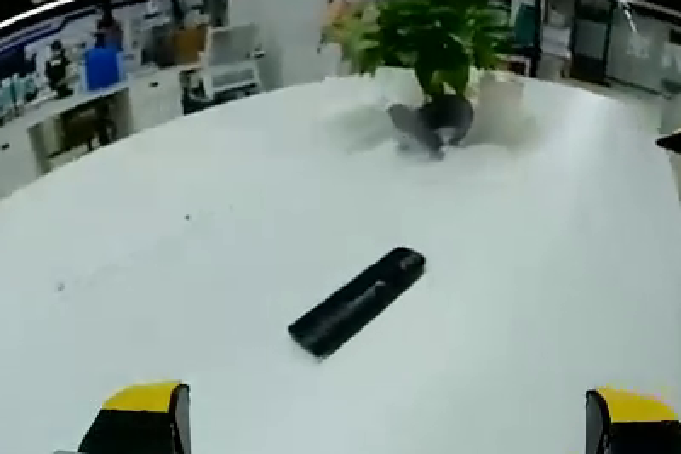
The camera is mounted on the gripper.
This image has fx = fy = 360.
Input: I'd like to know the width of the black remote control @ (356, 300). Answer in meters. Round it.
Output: roughly 0.04 m
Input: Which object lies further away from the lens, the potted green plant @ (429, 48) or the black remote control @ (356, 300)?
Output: The potted green plant, by depth.
